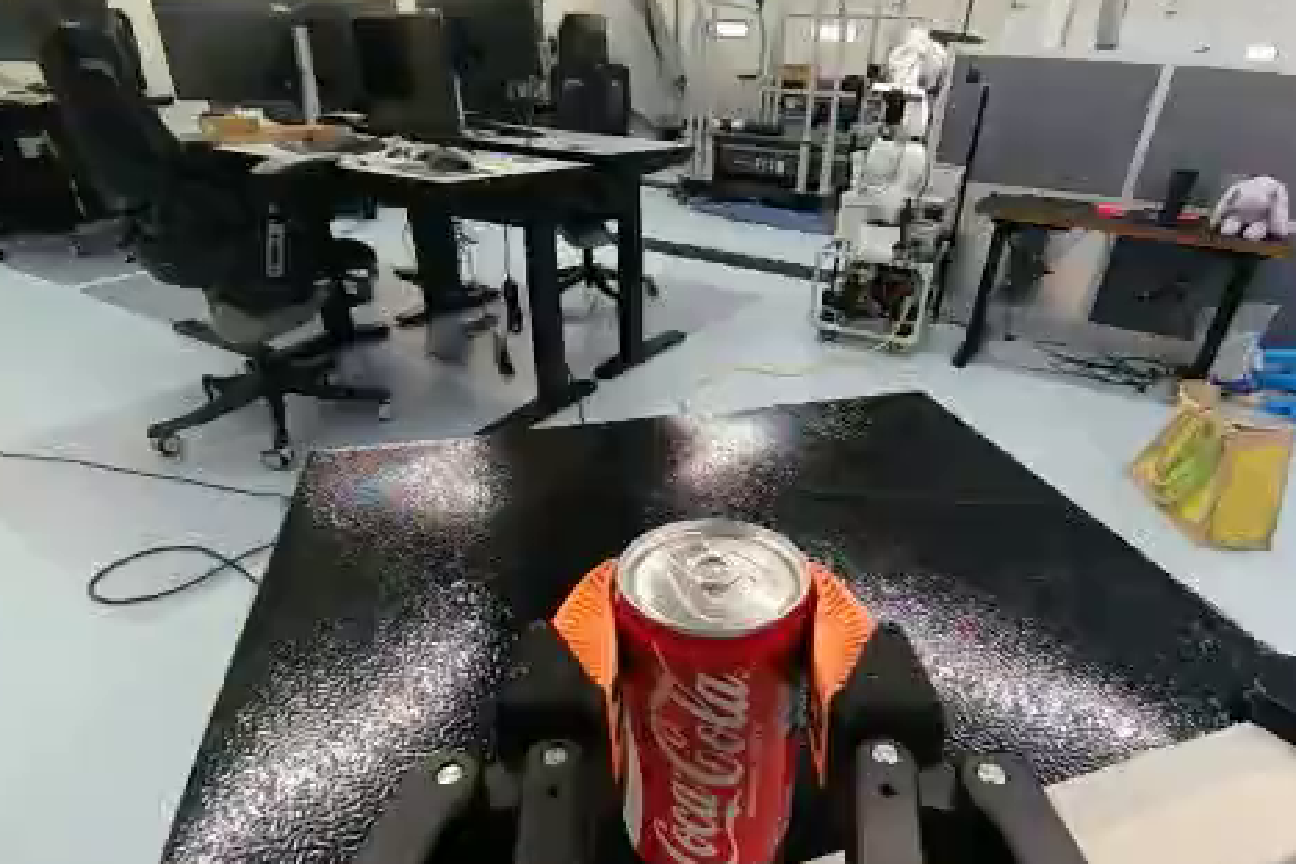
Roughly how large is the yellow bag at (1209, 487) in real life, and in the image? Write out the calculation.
Physical size ~ 34.1 cm
Edges: (1187, 529), (1247, 417)
Apparent size = sqrt((1247 - 1187)**2 + (529 - 417)**2) = 127 px
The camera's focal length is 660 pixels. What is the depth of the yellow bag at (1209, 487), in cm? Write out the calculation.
Distance from the camera = focal length * physical size / apparent size = 660 * 34.1 / 127 = 177.2 cm
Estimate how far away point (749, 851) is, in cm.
20.2
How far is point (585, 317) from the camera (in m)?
3.100
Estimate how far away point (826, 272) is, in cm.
312.5
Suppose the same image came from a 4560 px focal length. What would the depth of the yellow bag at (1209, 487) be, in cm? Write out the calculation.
Distance from the camera = focal length * physical size / apparent size = 4560 * 34.1 / 127 = 1224.4 cm
